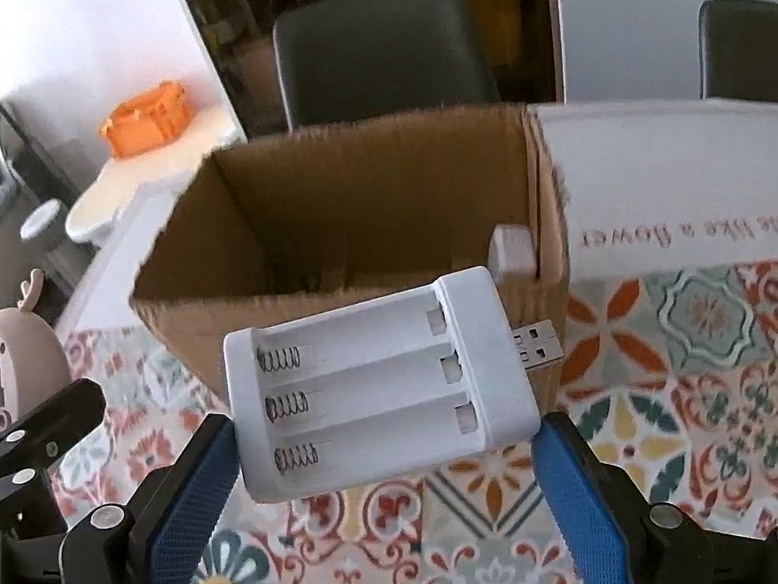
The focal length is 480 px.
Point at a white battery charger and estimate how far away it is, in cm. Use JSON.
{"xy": [377, 390], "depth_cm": 11.4}
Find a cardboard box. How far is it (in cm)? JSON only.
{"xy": [308, 222], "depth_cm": 37.2}
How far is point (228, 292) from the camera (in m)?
0.35
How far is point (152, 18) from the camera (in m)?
1.26
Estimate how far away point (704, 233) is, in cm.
36.7
